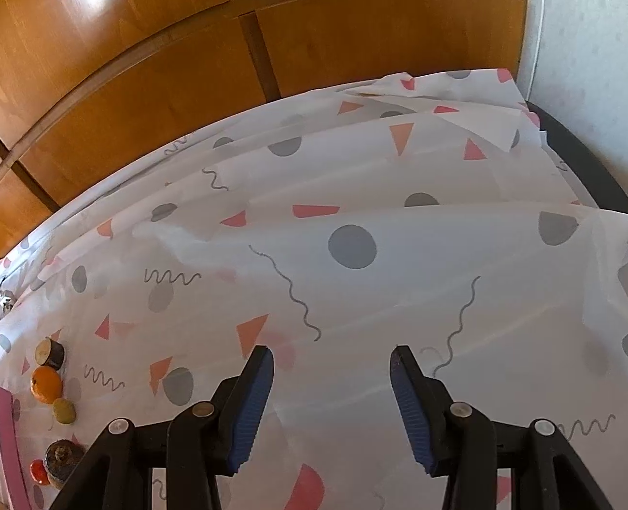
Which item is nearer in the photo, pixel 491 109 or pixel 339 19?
pixel 491 109

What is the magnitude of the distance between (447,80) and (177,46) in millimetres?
298

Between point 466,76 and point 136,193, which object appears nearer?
point 466,76

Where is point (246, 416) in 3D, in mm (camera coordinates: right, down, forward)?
(-22, 49, 80)

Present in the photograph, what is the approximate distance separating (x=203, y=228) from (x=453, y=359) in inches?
8.52

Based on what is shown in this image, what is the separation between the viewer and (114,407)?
0.618ft

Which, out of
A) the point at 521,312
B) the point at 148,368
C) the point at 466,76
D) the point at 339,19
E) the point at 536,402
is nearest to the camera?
the point at 536,402

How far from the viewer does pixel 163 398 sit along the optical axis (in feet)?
0.615

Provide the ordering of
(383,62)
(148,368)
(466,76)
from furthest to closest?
(383,62) → (466,76) → (148,368)

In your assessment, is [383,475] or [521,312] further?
[521,312]

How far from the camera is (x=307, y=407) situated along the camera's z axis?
16.7cm

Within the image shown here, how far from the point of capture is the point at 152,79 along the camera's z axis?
26.7 cm

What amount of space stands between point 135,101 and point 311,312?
32.6cm

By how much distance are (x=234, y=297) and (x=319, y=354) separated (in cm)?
8.2

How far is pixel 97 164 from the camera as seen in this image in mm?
323

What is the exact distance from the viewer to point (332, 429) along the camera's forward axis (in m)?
0.157

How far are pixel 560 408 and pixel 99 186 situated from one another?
54.5 cm

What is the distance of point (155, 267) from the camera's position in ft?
0.849

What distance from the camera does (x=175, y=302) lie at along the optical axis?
234 mm

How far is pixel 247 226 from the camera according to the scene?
23.1 cm

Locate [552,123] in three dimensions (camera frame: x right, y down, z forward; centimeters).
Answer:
(32.8, -19.2, 28.5)

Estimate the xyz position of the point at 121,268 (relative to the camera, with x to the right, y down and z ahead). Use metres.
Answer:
(-0.204, 0.012, 0.266)

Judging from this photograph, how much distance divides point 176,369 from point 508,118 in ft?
1.246
